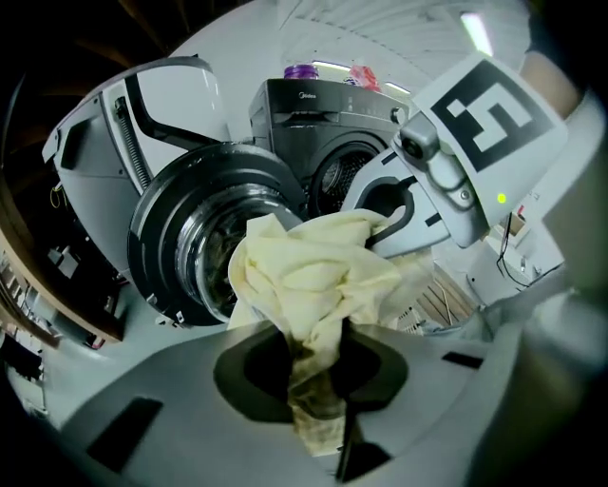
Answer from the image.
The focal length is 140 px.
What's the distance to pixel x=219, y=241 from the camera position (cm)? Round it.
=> Depth: 22 cm.
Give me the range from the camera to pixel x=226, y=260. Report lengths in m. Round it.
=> Its depth is about 0.23 m.
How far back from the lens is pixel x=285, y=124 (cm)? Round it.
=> Roughly 31 cm.
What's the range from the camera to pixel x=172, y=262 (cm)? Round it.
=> That's 20 cm.
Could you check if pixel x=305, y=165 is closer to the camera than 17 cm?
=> no
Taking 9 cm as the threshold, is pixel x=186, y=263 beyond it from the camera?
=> yes
